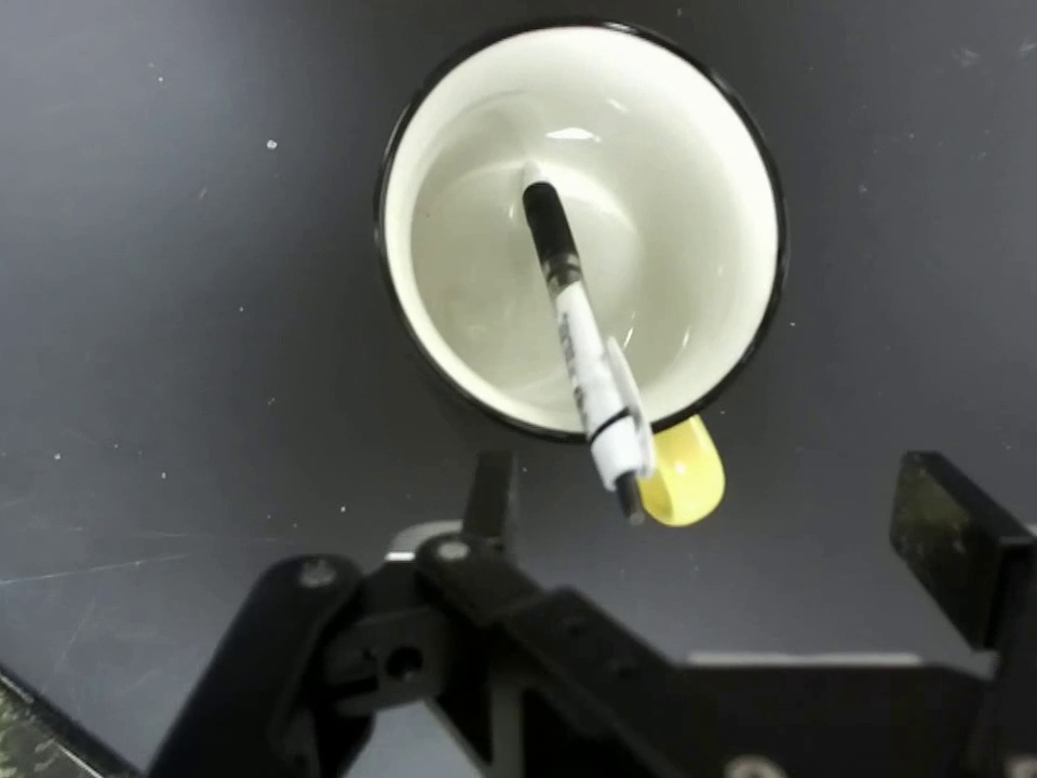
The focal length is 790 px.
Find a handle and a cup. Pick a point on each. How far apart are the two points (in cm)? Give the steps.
Handle: at (684, 490), depth ≈ 19.8 cm
Cup: at (578, 98), depth ≈ 19.6 cm
Offset across the image ≈ 10.0 cm
Depth offset = 19.8 - 19.6 = 0.2 cm
Straight-line distance = √(offset across the image² + depth offset²) = √(10.0² + 0.2²) = 10.0 cm
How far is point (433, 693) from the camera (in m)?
0.118
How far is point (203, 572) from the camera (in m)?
0.238
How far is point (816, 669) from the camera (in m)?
0.096
